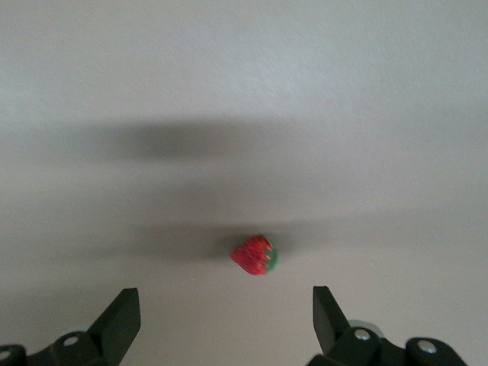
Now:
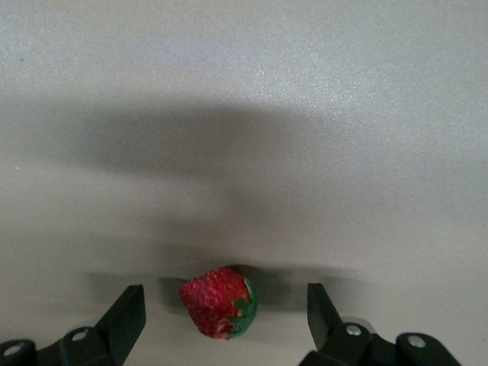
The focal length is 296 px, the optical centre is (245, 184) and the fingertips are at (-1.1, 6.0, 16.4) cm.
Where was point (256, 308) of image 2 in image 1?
[277, 253]
